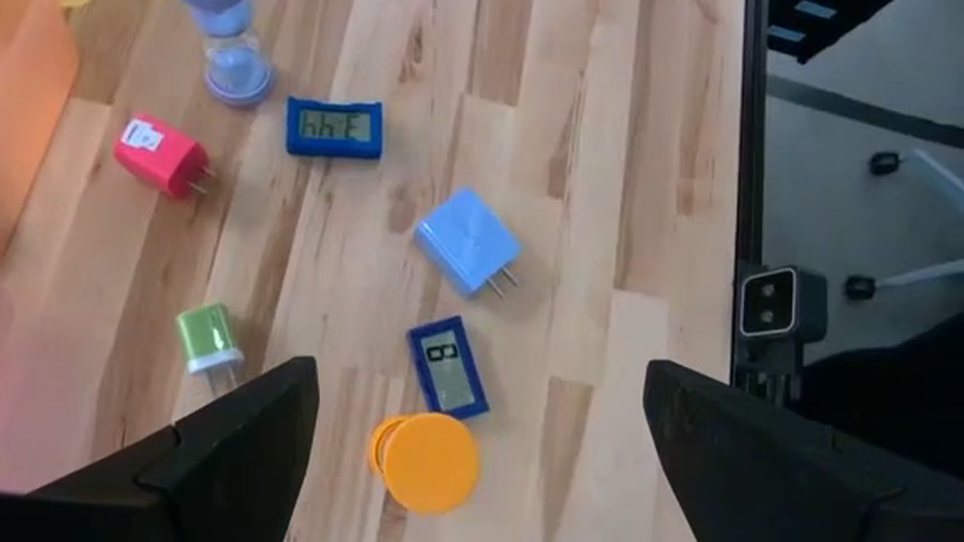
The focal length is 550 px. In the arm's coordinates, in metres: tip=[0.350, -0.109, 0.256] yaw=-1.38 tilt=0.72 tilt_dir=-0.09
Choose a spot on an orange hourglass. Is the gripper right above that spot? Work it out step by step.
Orange hourglass: at (424, 458)
Where the gripper would land: (382, 445)
Error right in the picture ~ 0.018 m
Error up in the picture ~ -0.006 m
Picture right, in the arm's axes = (cos(yaw), sin(yaw)) = (cos(-1.38), sin(-1.38)) = (0.190, -0.982)
Picture up, in the arm's axes = (-sin(yaw), cos(yaw)) = (0.982, 0.190)
Move = error right * picture right + error up * picture up = 0.018 * (0.190, -0.982) + (-0.006) * (0.982, 0.190) = (-0.002, -0.019) m
Goal = tip + move = (0.350, -0.109) + (-0.002, -0.019) = (0.348, -0.128) m
Distance to move = sqrt((-0.002)**2 + (-0.019)**2) = 0.019 m
Lined up (within 0.02 m)? 0.019 < 0.02, so yes
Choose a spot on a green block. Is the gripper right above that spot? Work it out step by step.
Green block: at (206, 337)
Where the gripper would land: (382, 445)
Error right in the picture ~ -0.091 m
Error up in the picture ~ 0.061 m
Picture right, in the arm's axes = (cos(yaw), sin(yaw)) = (cos(-1.38), sin(-1.38)) = (0.190, -0.982)
Picture up, in the arm's axes = (-sin(yaw), cos(yaw)) = (0.982, 0.190)
Move = error right * picture right + error up * picture up = -0.091 * (0.190, -0.982) + 0.061 * (0.982, 0.190) = (0.043, 0.101) m
Goal = tip + move = (0.350, -0.109) + (0.043, 0.101) = (0.393, -0.008) m
Distance to move = sqrt(0.043**2 + 0.101**2) = 0.110 m
Lined up (within 0.02 m)? 0.110 >= 0.02, so no
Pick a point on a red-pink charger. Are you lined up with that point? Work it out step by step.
Red-pink charger: at (160, 157)
Where the gripper would land: (382, 445)
Error right in the picture ~ -0.127 m
Error up in the picture ~ 0.164 m
Picture right, in the arm's axes = (cos(yaw), sin(yaw)) = (cos(-1.38), sin(-1.38)) = (0.190, -0.982)
Picture up, in the arm's axes = (-sin(yaw), cos(yaw)) = (0.982, 0.190)
Move = error right * picture right + error up * picture up = -0.127 * (0.190, -0.982) + 0.164 * (0.982, 0.190) = (0.137, 0.156) m
Goal = tip + move = (0.350, -0.109) + (0.137, 0.156) = (0.487, 0.047) m
Distance to move = sqrt(0.137**2 + 0.156**2) = 0.208 m
Lined up (within 0.02 m)? 0.208 >= 0.02, so no
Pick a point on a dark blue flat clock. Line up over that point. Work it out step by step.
Dark blue flat clock: at (448, 369)
Where the gripper would land: (382, 445)
Error right in the picture ~ 0.051 m
Error up in the picture ~ 0.051 m
Picture right, in the arm's axes = (cos(yaw), sin(yaw)) = (cos(-1.38), sin(-1.38)) = (0.190, -0.982)
Picture up, in the arm's axes = (-sin(yaw), cos(yaw)) = (0.982, 0.190)
Move = error right * picture right + error up * picture up = 0.051 * (0.190, -0.982) + 0.051 * (0.982, 0.190) = (0.060, -0.040) m
Goal = tip + move = (0.350, -0.109) + (0.060, -0.040) = (0.410, -0.149) m
Distance to move = sqrt(0.060**2 + (-0.040)**2) = 0.072 m
Lined up to begin with (within 0.02 m)? 0.072 >= 0.02, so no
